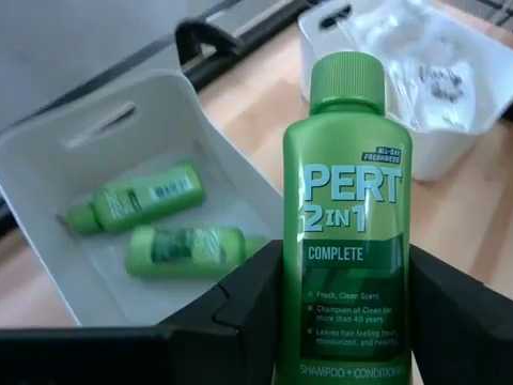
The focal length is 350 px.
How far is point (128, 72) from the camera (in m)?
1.652
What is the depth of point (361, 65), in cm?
9.9
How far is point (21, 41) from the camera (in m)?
1.688
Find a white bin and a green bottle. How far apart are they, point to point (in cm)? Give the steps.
White bin: pixel (37, 171), depth ≈ 23.9 cm
Green bottle: pixel (350, 214), depth ≈ 8.5 cm
Gap in the image plane ≈ 20.0 cm
Depth gap = 23.9 − 8.5 = 15.4 cm
Straight-line distance = √(gap in the image plane² + depth gap²) = √(20.0² + 15.4²) = 25.2 cm
